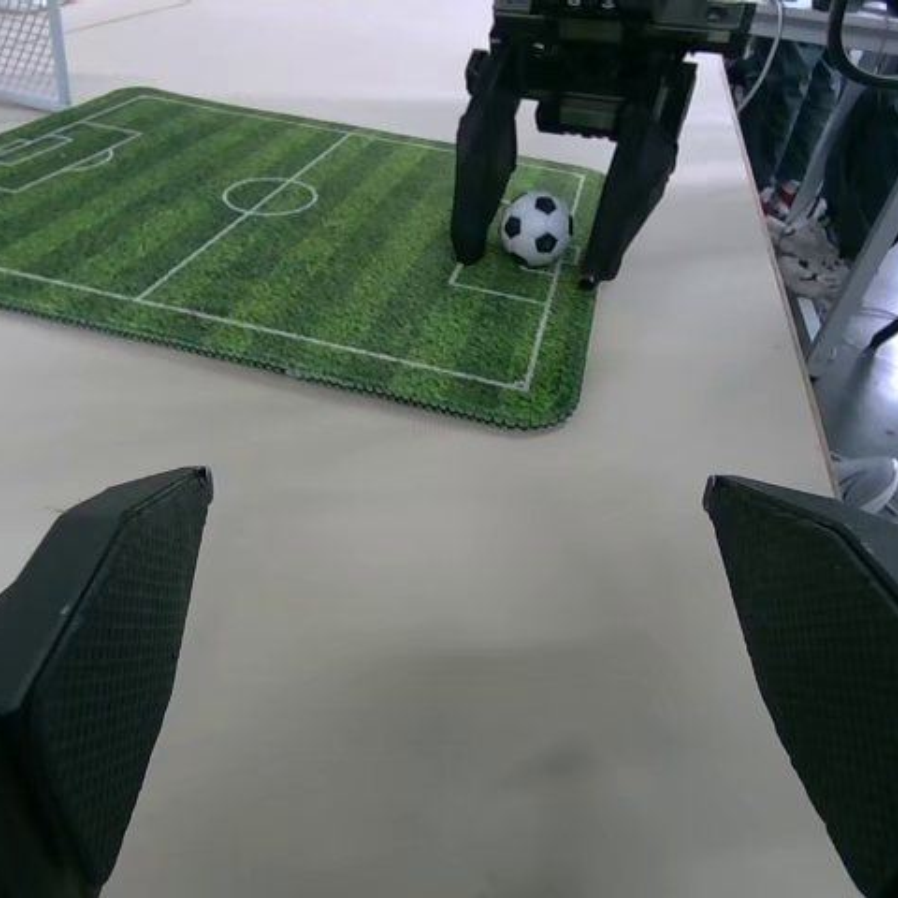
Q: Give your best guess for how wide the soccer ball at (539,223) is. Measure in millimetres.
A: roughly 23 millimetres
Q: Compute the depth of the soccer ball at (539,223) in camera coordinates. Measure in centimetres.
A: The soccer ball at (539,223) sits about 22.8 centimetres away.
